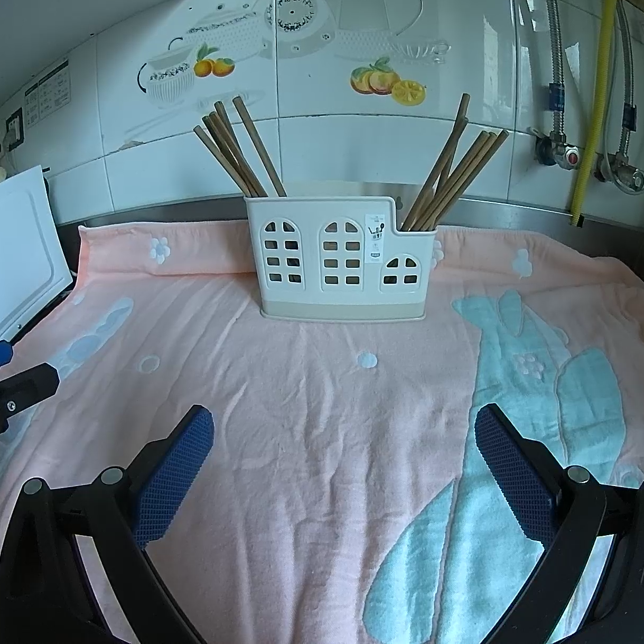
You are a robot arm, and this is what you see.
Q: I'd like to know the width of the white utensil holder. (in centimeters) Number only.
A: 18.7
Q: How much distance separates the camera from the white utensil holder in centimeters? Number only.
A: 32.7
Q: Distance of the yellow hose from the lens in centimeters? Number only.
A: 34.4
